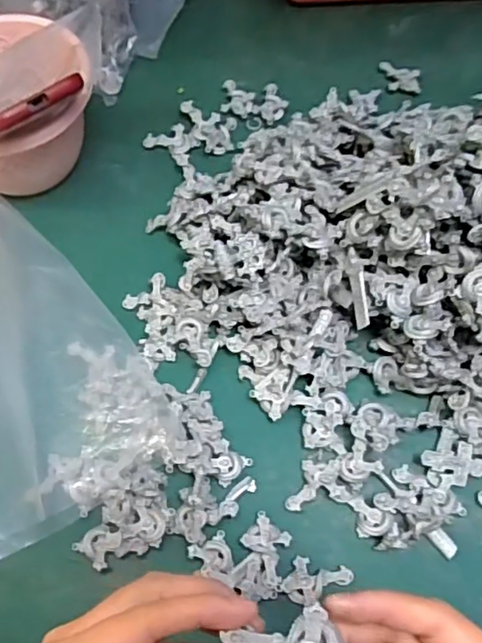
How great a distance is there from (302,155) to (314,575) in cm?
33.1

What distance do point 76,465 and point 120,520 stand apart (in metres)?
0.056

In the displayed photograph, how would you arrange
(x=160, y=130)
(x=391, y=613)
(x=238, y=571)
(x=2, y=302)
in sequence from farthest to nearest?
(x=160, y=130) → (x=2, y=302) → (x=238, y=571) → (x=391, y=613)

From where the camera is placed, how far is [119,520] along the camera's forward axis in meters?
0.385

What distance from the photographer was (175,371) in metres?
0.461

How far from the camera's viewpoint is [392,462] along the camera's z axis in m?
0.435

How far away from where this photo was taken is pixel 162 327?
1.556ft

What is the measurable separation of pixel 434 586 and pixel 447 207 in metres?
0.247

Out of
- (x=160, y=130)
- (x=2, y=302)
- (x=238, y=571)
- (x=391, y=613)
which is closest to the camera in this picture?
(x=391, y=613)

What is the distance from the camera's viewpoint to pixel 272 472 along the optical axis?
426mm

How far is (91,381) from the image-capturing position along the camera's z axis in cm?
44.0

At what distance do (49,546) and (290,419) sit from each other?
0.203 metres

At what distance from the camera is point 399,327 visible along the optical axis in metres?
0.446

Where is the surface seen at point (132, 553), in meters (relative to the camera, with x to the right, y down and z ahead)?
(-0.077, 0.164, 0.386)

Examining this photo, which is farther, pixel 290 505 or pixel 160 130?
pixel 160 130

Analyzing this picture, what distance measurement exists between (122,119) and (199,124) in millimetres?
76

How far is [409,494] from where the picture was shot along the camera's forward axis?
1.364 feet

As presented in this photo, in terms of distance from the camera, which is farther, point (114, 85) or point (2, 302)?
point (114, 85)

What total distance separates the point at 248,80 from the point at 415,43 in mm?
183

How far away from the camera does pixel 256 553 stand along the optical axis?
38.8cm

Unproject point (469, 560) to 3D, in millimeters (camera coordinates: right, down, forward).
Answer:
(152, 163, 400)

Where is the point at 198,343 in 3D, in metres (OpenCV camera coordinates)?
(-0.036, 0.020, 0.468)

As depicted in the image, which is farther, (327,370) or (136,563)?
(327,370)
